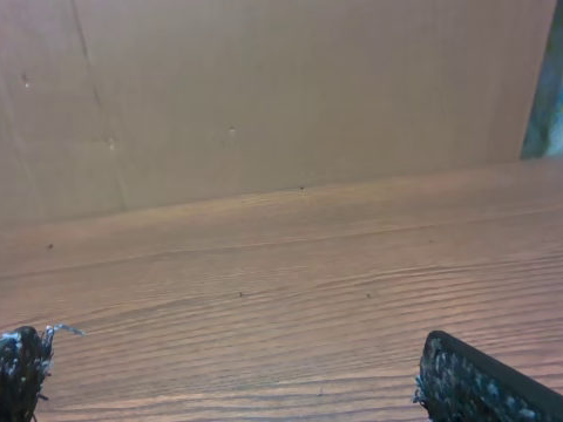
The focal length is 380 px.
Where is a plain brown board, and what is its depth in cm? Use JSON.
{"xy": [269, 95], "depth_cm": 57.5}
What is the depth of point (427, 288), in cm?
37.7
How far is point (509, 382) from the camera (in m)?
0.068
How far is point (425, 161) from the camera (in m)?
0.623
